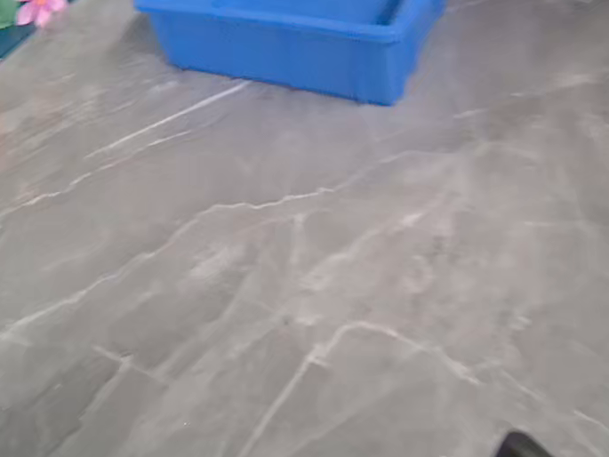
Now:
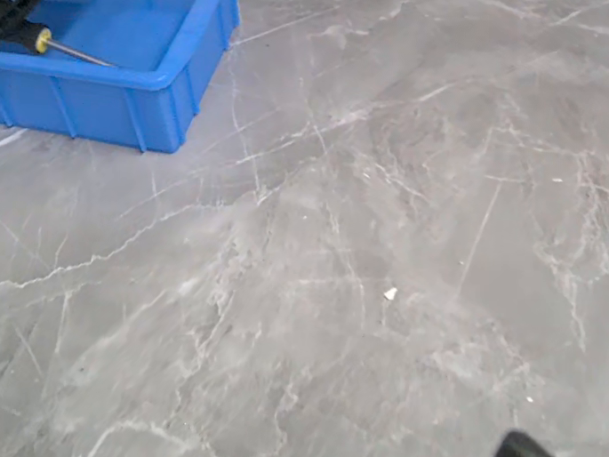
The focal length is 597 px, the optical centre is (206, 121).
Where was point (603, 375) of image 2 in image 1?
out of view
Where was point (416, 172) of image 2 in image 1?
out of view
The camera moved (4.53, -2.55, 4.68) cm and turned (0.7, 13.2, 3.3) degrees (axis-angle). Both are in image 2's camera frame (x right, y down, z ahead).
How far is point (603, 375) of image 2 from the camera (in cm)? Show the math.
In image 1: out of view, so can't triangulate
Estimated depth ≈ 22.6 cm
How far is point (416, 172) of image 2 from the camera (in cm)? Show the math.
In image 1: out of view, so can't triangulate
Estimated depth ≈ 30.7 cm
